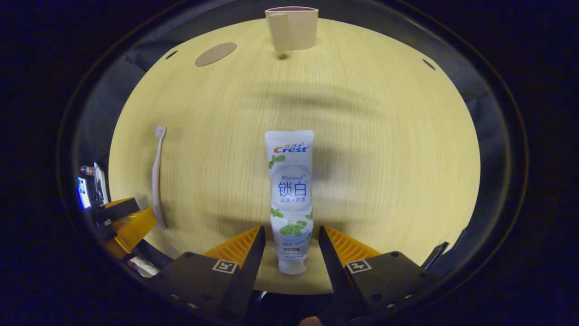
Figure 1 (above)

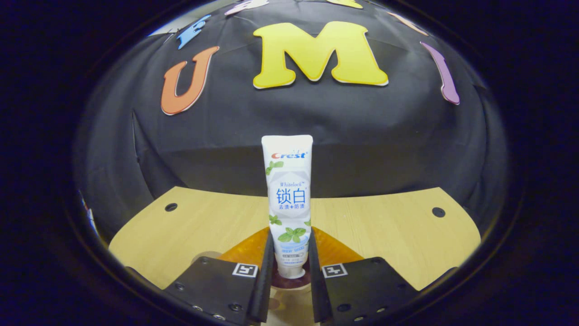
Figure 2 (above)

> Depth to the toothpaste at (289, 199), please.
About 11.4 centimetres
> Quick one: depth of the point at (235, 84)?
About 34.1 centimetres
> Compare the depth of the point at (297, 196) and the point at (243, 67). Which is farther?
The point at (243, 67)
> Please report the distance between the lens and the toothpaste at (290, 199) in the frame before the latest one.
About 11.4 centimetres
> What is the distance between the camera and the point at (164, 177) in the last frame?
About 49.7 centimetres
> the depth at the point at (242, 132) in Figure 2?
About 40.5 centimetres
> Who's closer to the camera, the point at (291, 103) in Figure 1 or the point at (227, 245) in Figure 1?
The point at (227, 245) in Figure 1
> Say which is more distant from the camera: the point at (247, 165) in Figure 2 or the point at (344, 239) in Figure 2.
The point at (247, 165) in Figure 2
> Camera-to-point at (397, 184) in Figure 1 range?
About 13.3 centimetres
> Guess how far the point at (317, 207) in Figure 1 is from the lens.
About 13.7 centimetres
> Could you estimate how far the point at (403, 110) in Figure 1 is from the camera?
About 13.2 centimetres
